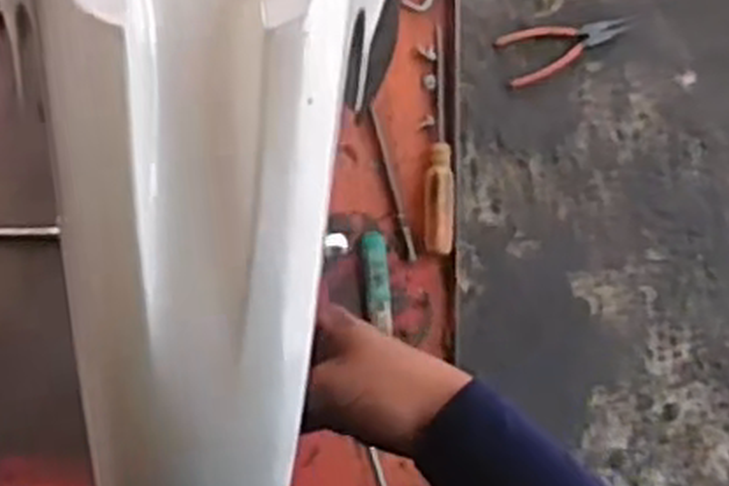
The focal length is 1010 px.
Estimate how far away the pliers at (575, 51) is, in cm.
151.4
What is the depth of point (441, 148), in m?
1.037
